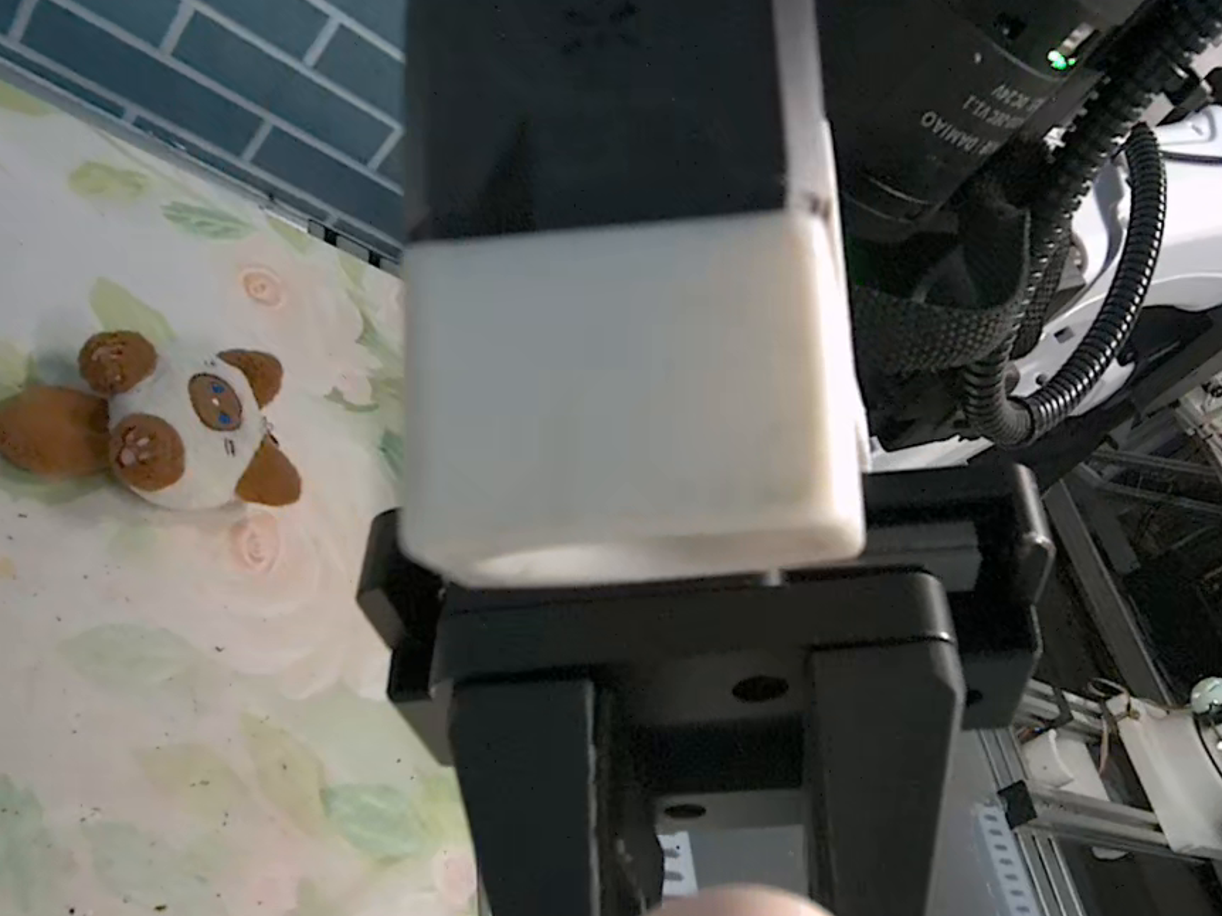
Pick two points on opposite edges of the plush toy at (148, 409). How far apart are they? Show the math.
Real size ~ 6.1 cm
Opposite edges: (136, 492), (158, 349)
Size in pixels = sqrt((158 - 136)**2 + (492 - 349)**2) = 145 px
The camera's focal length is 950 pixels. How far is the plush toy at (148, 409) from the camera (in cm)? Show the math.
Distance from the camera = focal length * real size / size in pixels = 950 * 6.1 / 145 = 40.0 cm
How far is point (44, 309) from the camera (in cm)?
41.8
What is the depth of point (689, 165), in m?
0.062
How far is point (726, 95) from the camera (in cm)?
6.3
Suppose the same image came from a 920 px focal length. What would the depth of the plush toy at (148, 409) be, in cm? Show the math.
Distance from the camera = focal length * real size / size in pixels = 920 * 6.1 / 145 = 38.7 cm
